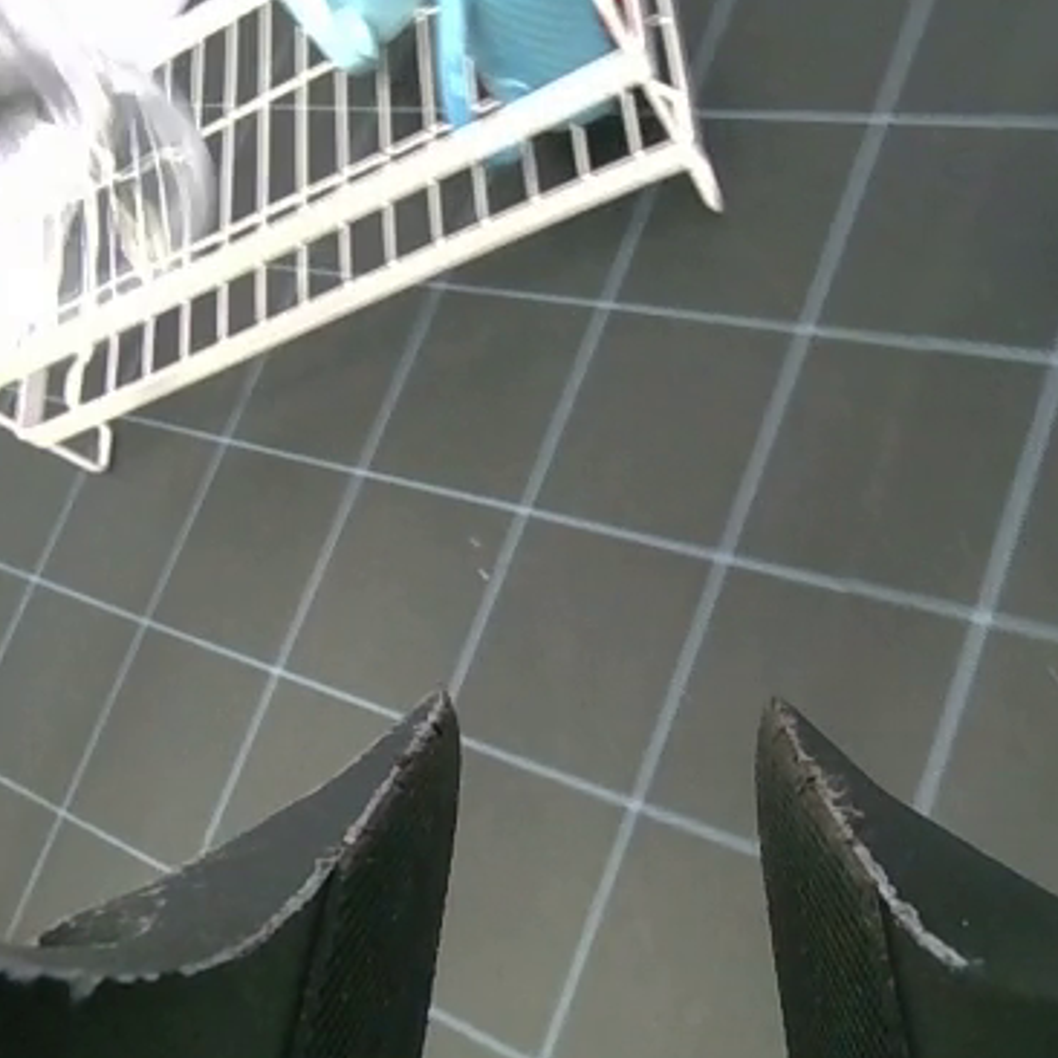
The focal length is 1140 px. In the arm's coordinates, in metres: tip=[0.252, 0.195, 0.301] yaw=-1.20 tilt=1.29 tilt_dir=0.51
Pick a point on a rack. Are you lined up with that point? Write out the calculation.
Rack: at (354, 195)
Going straight down, the gripper lands at: (975, 927)
Offset right in the picture ≈ -0.205 m
Offset up in the picture ≈ 0.295 m
Picture right, in the arm's axes = (cos(yaw), sin(yaw)) = (cos(-1.20), sin(-1.20)) = (0.362, -0.932)
Picture up, in the arm's axes = (-sin(yaw), cos(yaw)) = (0.932, 0.362)
Move = offset right × picture right + offset up × picture up = -0.205 × (0.362, -0.932) + 0.295 × (0.932, 0.362) = (0.201, 0.298) m
New position = tip + move = (0.252, 0.195) + (0.201, 0.298) = (0.453, 0.493) m
Distance to move = √(0.201² + 0.298²) = 0.359 m
Lined up (within 0.02 m)? 0.359 ≥ 0.02, so no
